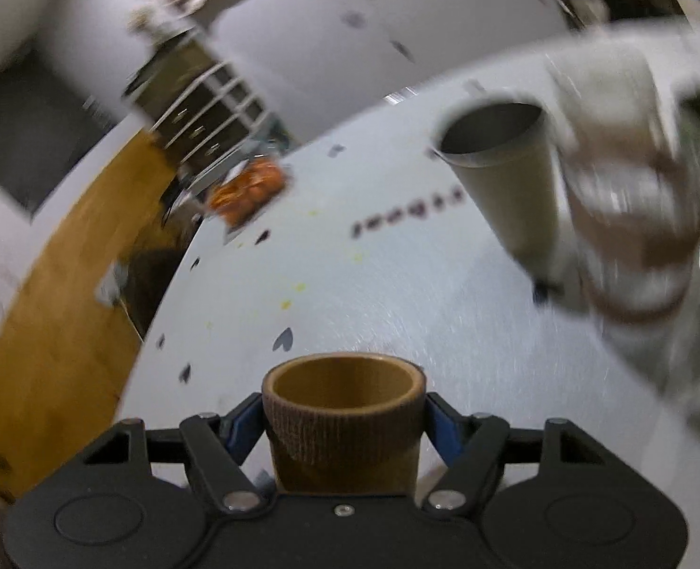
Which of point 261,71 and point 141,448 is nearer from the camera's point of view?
point 141,448

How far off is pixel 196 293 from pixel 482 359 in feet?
1.635

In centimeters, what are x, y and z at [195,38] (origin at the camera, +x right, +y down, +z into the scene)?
(-55.9, -92.2, 96.4)

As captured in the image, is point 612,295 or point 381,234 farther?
point 381,234

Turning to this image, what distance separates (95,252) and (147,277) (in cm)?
28.6

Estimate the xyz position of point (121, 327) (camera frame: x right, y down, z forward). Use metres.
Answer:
(-0.835, 0.142, 1.081)

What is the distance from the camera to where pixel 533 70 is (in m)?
0.400

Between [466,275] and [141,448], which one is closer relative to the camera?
[141,448]

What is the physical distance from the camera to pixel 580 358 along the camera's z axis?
7.13 inches

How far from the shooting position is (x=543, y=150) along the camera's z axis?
0.176 m

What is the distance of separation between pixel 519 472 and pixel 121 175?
157.7 centimetres

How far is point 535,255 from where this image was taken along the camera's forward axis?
243 millimetres

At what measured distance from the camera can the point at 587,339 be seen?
0.185 m

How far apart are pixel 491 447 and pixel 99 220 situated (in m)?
1.448

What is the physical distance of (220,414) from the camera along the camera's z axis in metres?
0.345

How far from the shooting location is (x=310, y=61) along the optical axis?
41.72 inches

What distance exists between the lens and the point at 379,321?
297 mm

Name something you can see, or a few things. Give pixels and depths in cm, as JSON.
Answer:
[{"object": "grey tapered cup", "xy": [500, 168], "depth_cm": 18.5}]
